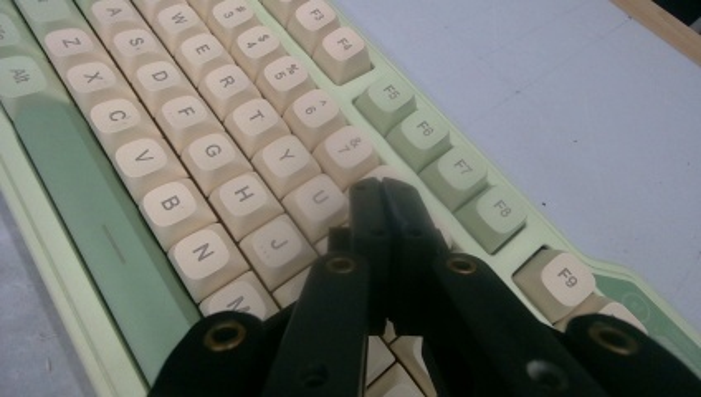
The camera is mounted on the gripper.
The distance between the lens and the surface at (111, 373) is 0.092 m.
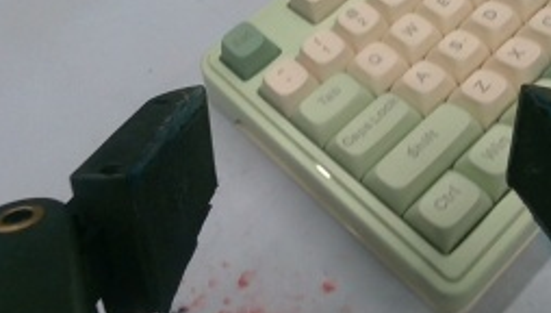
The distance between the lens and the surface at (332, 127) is 0.165 m.
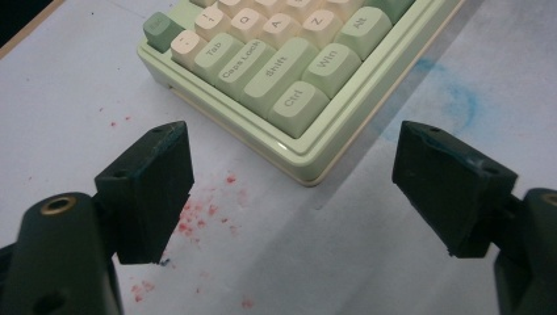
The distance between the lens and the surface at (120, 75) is 0.222 m.
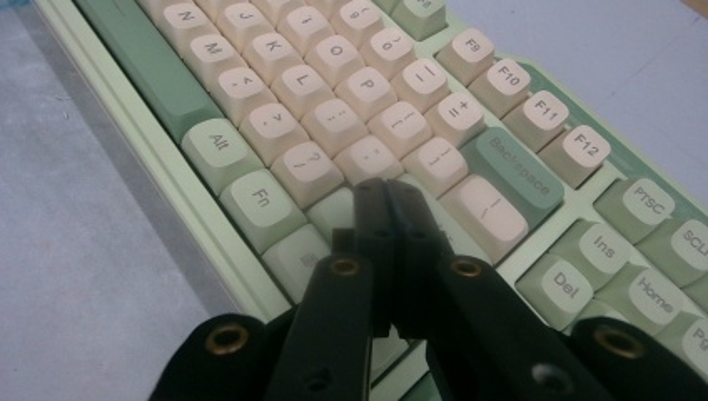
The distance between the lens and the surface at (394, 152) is 0.125 m.
